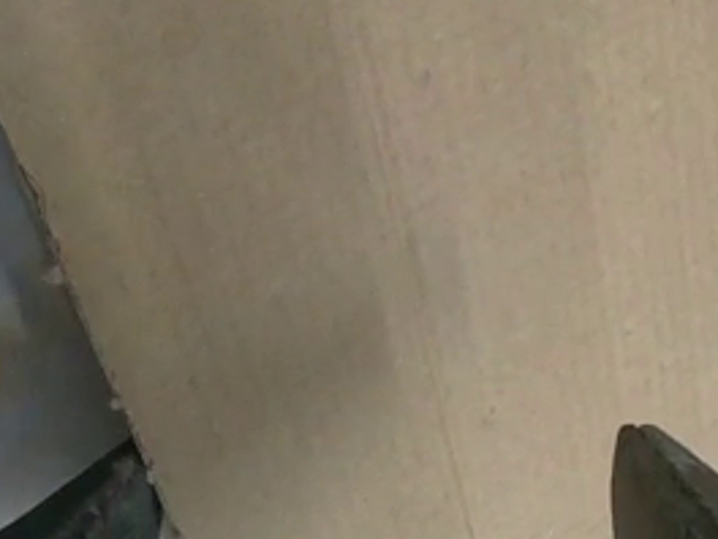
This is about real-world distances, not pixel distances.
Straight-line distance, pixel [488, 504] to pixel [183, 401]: 64 mm.
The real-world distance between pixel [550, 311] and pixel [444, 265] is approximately 26 mm.
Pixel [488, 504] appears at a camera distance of 191 mm.
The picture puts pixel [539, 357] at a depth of 189 mm.
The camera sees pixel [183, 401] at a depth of 150 mm.
